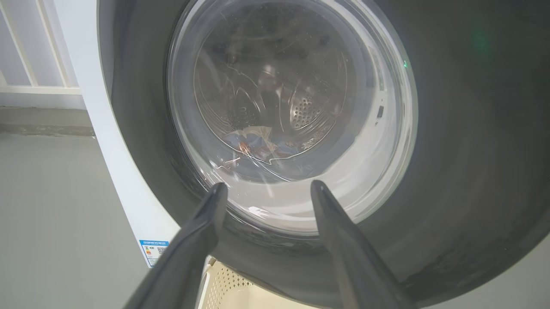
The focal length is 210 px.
Give the depth of the spot at pixel [119, 26] relative to the camera.
(a) 230mm (b) 118mm (c) 60mm
Answer: (a)
Can you tell me whether the spot at pixel [150, 83] or the spot at pixel [140, 180] is closer to the camera?
(a) the spot at pixel [150, 83] (b) the spot at pixel [140, 180]
Answer: (a)
How far apart, point to point, are the spot at pixel [150, 83] and the spot at pixel [163, 83]? A rough figure will do.
Answer: 16mm
What is the distance between the camera and the spot at pixel [181, 59]?
(a) 284mm (b) 171mm
Answer: (a)
